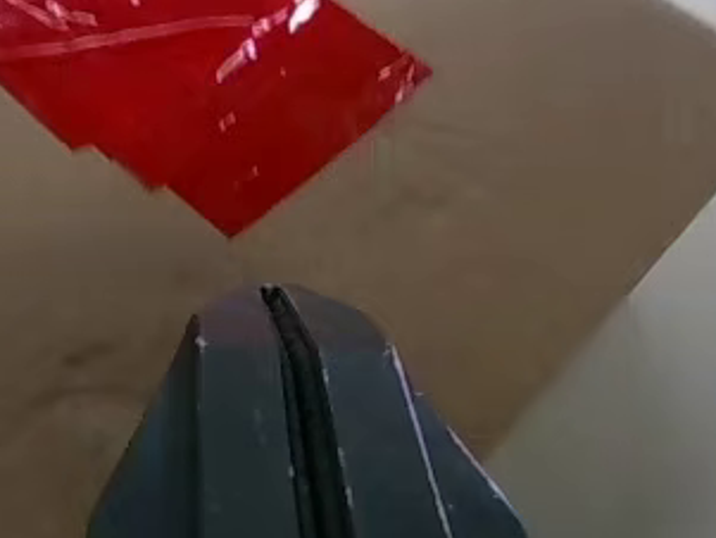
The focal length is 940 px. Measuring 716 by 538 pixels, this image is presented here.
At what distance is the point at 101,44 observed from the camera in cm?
13.1

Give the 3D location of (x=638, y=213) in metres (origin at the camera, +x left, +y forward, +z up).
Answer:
(-0.038, 0.138, 0.008)

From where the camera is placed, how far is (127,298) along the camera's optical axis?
107mm

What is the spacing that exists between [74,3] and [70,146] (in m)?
0.03

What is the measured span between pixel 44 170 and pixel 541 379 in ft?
0.22

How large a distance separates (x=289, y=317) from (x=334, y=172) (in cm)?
4.6

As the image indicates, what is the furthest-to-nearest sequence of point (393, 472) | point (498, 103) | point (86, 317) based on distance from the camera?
point (498, 103), point (86, 317), point (393, 472)

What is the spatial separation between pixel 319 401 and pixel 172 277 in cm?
4.6

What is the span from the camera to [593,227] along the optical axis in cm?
13.4

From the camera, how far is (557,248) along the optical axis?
13.0cm

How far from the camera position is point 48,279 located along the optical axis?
0.346 ft

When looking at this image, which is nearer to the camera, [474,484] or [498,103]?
[474,484]

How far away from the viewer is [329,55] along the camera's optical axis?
140mm

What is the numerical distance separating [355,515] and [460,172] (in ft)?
0.26

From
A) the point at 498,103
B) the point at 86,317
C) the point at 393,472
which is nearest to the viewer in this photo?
the point at 393,472

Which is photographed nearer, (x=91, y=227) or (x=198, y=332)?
(x=198, y=332)

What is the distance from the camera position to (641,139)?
0.477ft

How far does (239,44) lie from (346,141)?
0.075 feet

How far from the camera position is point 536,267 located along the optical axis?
127 millimetres

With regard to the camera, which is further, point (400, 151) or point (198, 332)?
point (400, 151)

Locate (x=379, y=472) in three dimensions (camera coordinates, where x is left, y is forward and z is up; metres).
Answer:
(-0.001, 0.065, -0.014)

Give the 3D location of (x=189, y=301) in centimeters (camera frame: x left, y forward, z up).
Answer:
(2.0, 10.9, -0.4)

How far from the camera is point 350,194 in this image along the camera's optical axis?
0.415 feet
